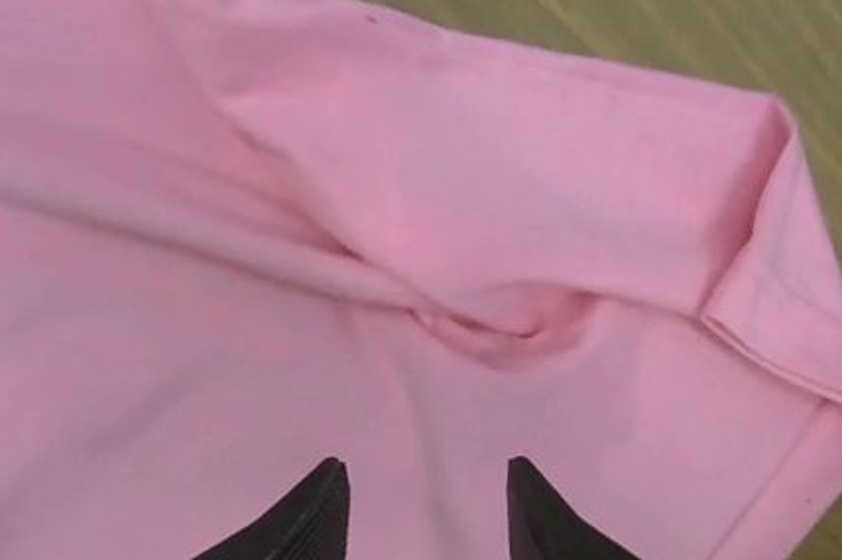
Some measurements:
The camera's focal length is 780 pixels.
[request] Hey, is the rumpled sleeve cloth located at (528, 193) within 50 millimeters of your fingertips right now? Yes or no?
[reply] no
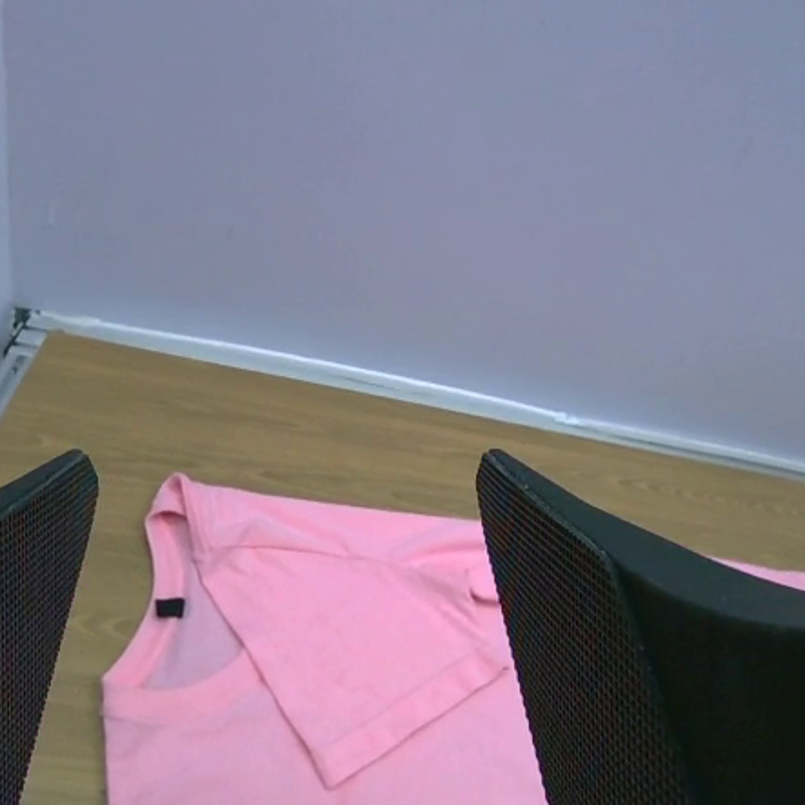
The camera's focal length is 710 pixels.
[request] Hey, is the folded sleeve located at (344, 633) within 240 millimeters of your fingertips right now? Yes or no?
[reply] no
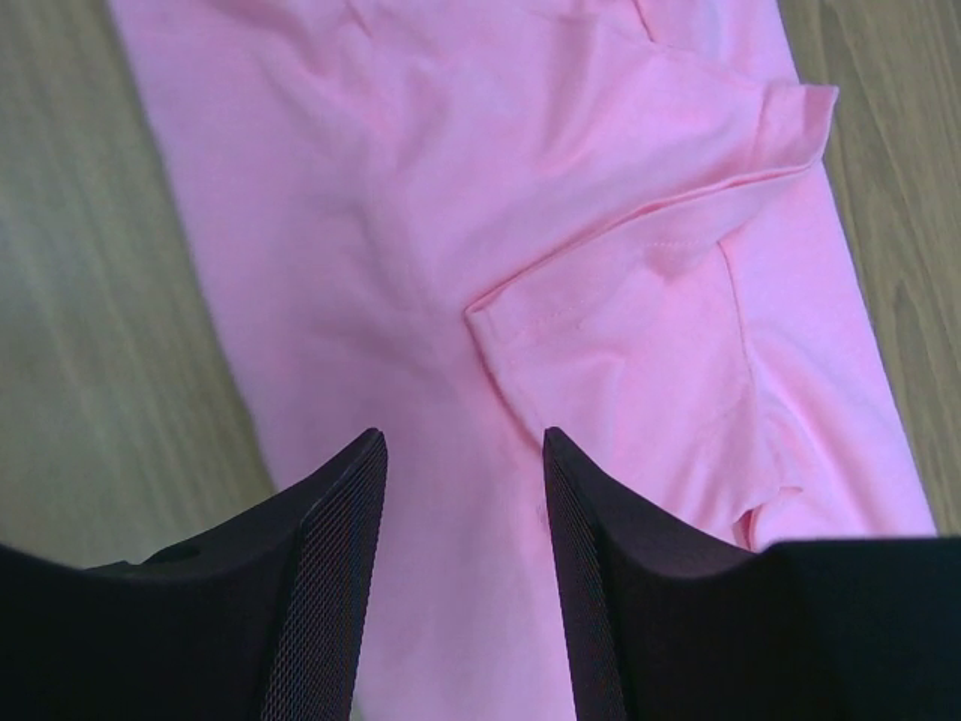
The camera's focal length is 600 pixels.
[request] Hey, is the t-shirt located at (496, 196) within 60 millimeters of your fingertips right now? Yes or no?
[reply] no
